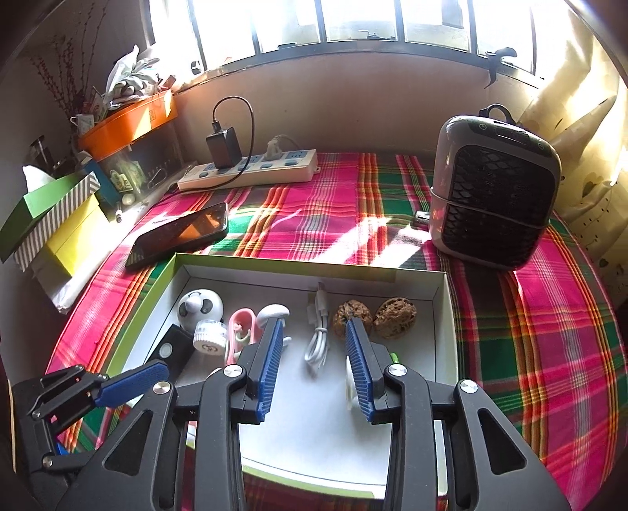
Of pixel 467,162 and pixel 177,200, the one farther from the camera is pixel 177,200.
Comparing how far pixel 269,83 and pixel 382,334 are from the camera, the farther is pixel 269,83.
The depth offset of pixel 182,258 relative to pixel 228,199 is -14 cm.
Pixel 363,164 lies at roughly 37 cm from the camera.
